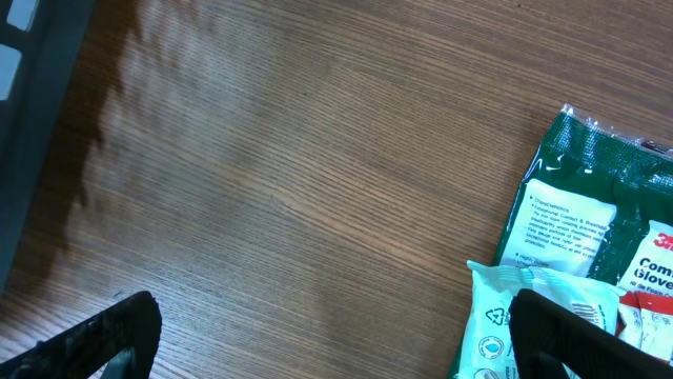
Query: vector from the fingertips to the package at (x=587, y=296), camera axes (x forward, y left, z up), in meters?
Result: (0.092, -0.139, -0.025)
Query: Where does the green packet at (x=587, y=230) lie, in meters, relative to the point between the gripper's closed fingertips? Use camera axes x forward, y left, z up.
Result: (0.104, -0.148, 0.010)
